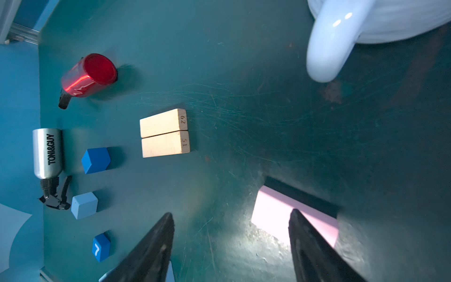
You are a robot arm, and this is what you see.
**Question:** Is the pink block at (274, 206) the wrong answer to 'which is more to the right in this image, the pink block at (274, 206) or the dark blue cube at (101, 243)?'
**Answer:** no

**Question:** After rotating the image a quarter turn to the left, would the dark blue cube at (101, 243) sit above or below the pink block at (274, 206)?
**Answer:** below

**Question:** Sorting the image centre and the light-blue block at (85, 202) by x ascending, which comes first, the centre or the object?
**Answer:** the object

**Question:** After spinning the image half a turn, is the light-blue block at (85, 202) on the left-hand side?
**Answer:** no

**Question:** Of the statements the pink block at (274, 206) is nearer or the light-blue block at (85, 202) is nearer, regarding closeness to the lens, which one holds?
**Answer:** the pink block is nearer

